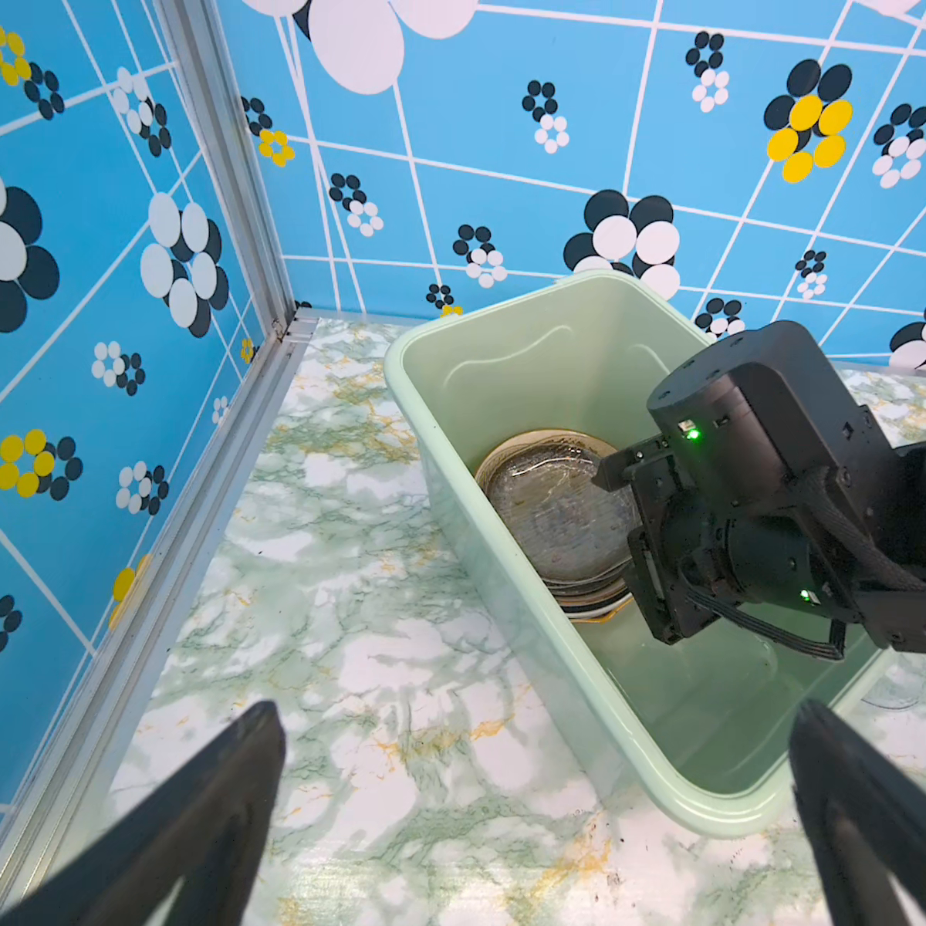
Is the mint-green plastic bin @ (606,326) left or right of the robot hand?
Right
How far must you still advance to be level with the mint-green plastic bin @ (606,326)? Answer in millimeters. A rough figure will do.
433mm
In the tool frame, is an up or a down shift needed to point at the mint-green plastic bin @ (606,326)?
Down
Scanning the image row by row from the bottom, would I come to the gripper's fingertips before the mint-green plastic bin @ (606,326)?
Yes
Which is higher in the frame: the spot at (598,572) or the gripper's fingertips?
The spot at (598,572)
